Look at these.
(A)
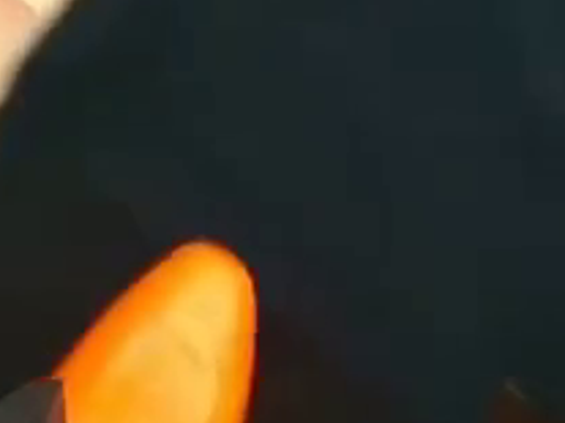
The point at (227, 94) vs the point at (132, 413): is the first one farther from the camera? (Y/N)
Y.

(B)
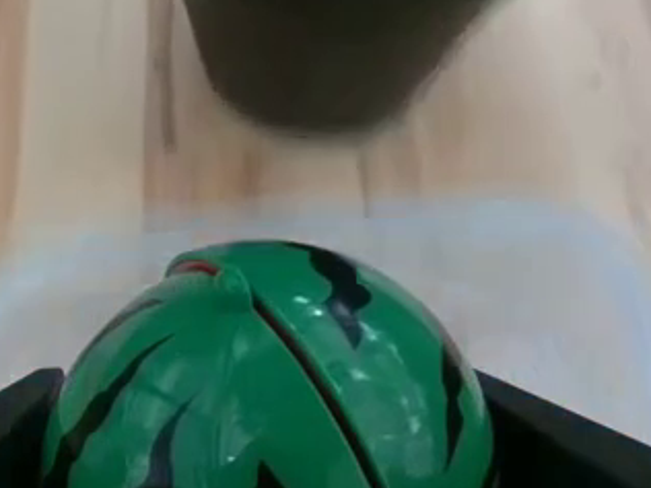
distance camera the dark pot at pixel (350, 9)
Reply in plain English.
6.1 inches or so.

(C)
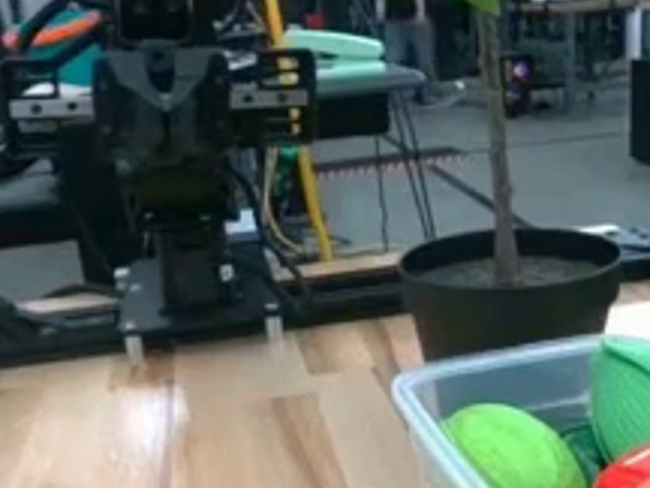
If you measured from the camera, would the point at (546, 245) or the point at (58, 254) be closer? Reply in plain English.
The point at (546, 245), it seems.

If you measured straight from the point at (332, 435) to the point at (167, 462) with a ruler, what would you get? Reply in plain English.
Roughly 3.8 inches.

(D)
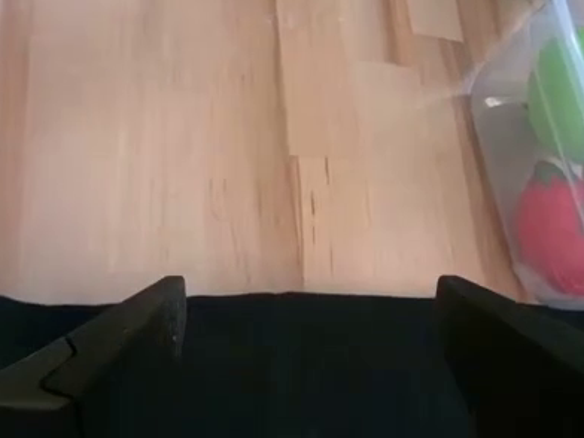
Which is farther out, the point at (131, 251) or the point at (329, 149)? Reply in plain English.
It would be the point at (329, 149).

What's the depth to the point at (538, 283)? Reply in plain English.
That's 10.4 inches.

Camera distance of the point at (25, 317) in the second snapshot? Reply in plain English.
7.5 inches, roughly.

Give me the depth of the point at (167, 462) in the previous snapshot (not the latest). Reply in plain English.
I'd estimate 21.6 inches.

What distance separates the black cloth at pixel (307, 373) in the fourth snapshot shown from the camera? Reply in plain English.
I'd say 8.4 inches.

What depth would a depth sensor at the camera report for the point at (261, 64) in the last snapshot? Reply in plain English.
The camera is 10.3 inches from the point at (261, 64) in the last snapshot.

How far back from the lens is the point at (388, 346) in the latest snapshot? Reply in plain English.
That's 9.2 inches.

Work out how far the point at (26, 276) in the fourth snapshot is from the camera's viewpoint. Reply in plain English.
Maybe 7.5 inches.

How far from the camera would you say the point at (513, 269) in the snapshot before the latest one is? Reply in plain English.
About 20.9 inches from the camera.

